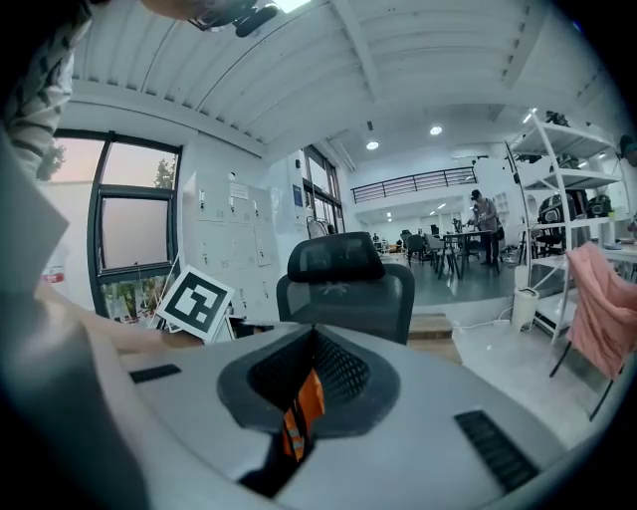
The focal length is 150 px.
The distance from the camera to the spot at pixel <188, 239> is 4ft.
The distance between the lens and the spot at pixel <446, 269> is 8ft.
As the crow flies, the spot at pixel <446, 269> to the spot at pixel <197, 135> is 15ft.
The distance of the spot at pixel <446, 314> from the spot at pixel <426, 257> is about 10ft.
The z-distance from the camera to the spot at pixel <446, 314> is 4ft.
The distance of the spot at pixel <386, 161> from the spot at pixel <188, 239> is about 19ft.
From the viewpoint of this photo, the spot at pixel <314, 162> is 15ft away.
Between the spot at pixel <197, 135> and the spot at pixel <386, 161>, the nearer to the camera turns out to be the spot at pixel <197, 135>.
